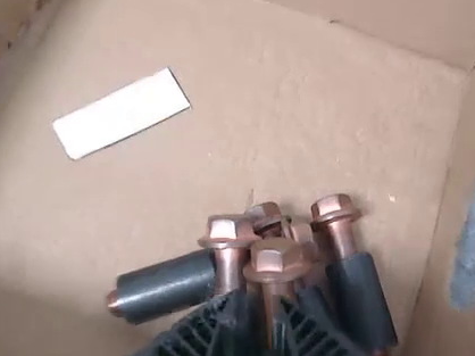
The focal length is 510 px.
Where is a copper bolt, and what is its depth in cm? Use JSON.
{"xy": [334, 210], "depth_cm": 18.7}
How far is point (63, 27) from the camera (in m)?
0.212
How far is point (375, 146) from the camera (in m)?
0.215
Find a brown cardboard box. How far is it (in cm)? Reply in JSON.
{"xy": [380, 74], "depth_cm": 22.4}
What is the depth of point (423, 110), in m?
0.222
